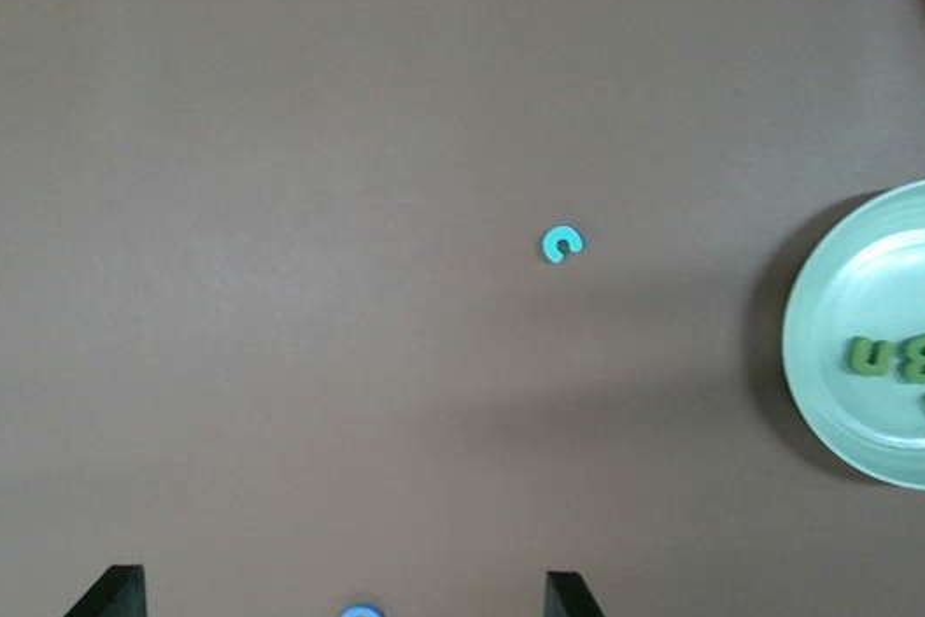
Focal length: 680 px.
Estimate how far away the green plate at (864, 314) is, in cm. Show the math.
Real span ≈ 16.9 cm
Edges: (863, 205), (863, 470)
Span in pixels = 470 - 205 = 265 px
Depth = focal length × real span / span in pixels = 680 × 16.9 / 265 = 43.4 cm
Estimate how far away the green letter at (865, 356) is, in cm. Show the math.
Real span ≈ 2.8 cm
Edges: (848, 353), (891, 361)
Span in pixels = √((891 - 848)² + (361 - 353)²) = 44 px
Depth = focal length × real span / span in pixels = 680 × 2.8 / 44 = 43.3 cm
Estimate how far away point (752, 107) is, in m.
0.444
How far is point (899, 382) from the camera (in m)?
0.445
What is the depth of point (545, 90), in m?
0.456
